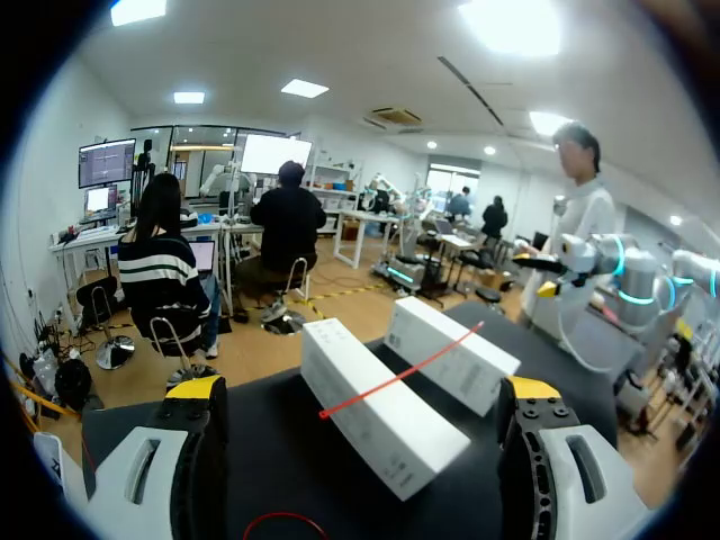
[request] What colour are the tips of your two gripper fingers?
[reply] The tips of my gripper fingers are yellow.
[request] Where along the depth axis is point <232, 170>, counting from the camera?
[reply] 2.26 meters
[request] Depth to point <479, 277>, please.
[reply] 3.65 meters
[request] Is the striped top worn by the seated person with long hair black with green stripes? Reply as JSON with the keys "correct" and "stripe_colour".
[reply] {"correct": false, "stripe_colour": "white"}
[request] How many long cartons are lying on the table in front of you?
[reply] There are two long cartons on the table.
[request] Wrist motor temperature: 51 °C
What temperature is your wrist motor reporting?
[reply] 51 °C
